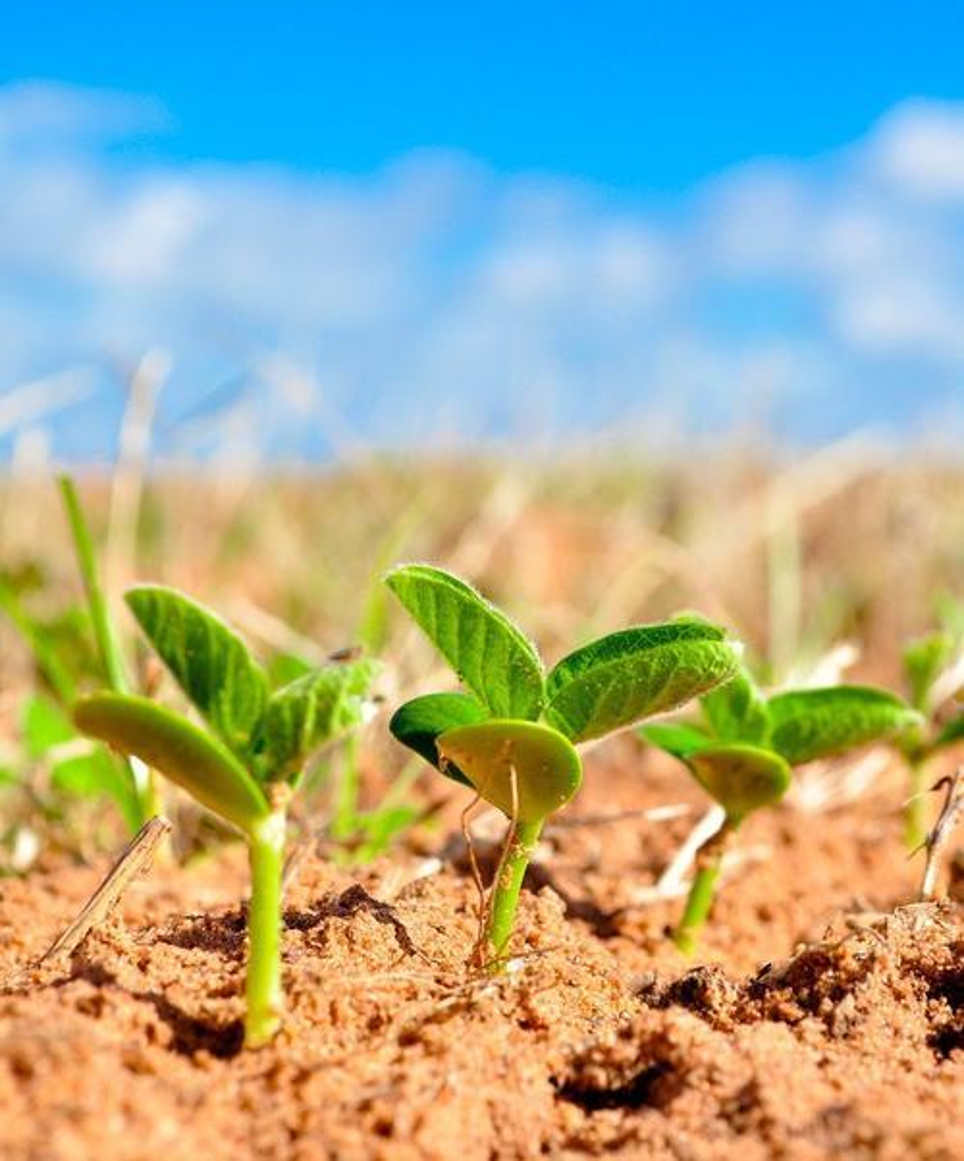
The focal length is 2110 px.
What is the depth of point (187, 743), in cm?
21.7
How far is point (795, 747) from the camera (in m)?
0.293
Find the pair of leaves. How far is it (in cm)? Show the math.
Location: (525, 693)
Opposite edges: (394, 716), (733, 670)
Apparent span = sqrt((733 - 394)**2 + (716 - 670)**2) = 342 px
Physical span ~ 3.9 cm
Depth = focal length * physical span / apparent span = 2110 * 3.9 / 342 = 24.1 cm
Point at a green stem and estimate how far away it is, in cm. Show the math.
Location: (107, 635)
Opposite edges: (64, 477), (149, 816)
Apparent span = sqrt((149 - 64)**2 + (816 - 477)**2) = 349 px
Physical span ~ 5.5 cm
Depth = focal length * physical span / apparent span = 2110 * 5.5 / 349 = 33.3 cm
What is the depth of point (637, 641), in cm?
24.0
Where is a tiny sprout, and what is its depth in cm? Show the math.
Location: (232, 753)
Opposite edges: (182, 594), (278, 1026)
Apparent span = sqrt((278 - 182)**2 + (1026 - 594)**2) = 443 px
Physical span ~ 4.7 cm
Depth = focal length * physical span / apparent span = 2110 * 4.7 / 443 = 22.4 cm
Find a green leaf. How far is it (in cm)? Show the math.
Location: (176, 753)
Opposite edges: (83, 699), (268, 812)
Apparent span = sqrt((268 - 83)**2 + (812 - 699)**2) = 217 px
Physical span ~ 2.3 cm
Depth = focal length * physical span / apparent span = 2110 * 2.3 / 217 = 22.4 cm
